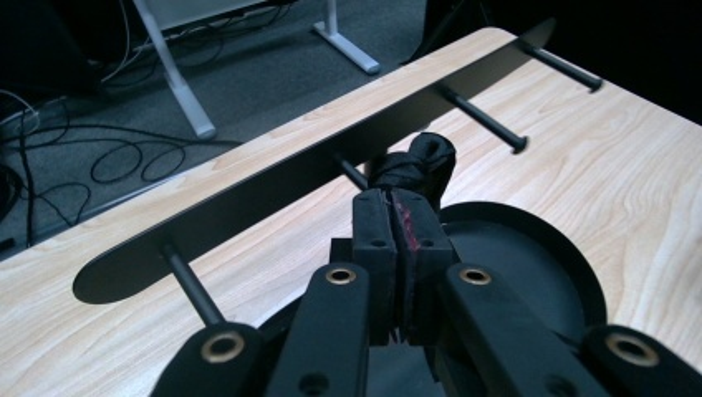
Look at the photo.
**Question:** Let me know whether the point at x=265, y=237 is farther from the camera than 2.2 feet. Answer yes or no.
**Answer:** no

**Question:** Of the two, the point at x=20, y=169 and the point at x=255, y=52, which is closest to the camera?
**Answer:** The point at x=20, y=169 is closer to the camera.

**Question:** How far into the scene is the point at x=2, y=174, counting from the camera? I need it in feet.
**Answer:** It's about 4.0 feet away.

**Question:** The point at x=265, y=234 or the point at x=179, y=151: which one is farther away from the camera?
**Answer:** The point at x=179, y=151, I'd say.

